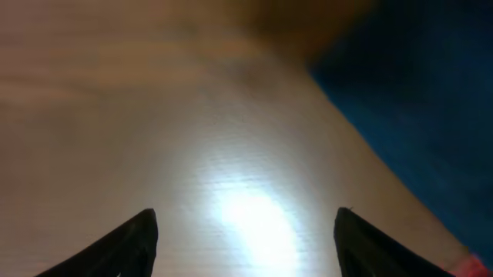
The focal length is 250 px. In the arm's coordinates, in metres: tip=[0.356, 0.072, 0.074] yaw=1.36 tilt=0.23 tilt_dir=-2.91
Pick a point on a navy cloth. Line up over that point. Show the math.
Navy cloth: at (403, 75)
Where the gripper would land: (256, 161)
Offset right in the image ≈ 0.088 m
Offset up in the image ≈ 0.060 m
Image right, in the arm's axes = (cos(yaw), sin(yaw)) = (cos(1.36), sin(1.36)) = (0.209, 0.978)
Image up, in the arm's axes = (-sin(yaw), cos(yaw)) = (-0.978, 0.209)
Move = offset right * image right + offset up * image up = 0.088 * (0.209, 0.978) + 0.060 * (-0.978, 0.209) = (-0.040, 0.099) m
New position = tip + move = (0.356, 0.072) + (-0.040, 0.099) = (0.316, 0.171) m
Length of the move = sqrt((-0.040)^2 + 0.099^2) = 0.107 m
Lined up before moving (within 0.02 m)? 0.107 >= 0.02, so no
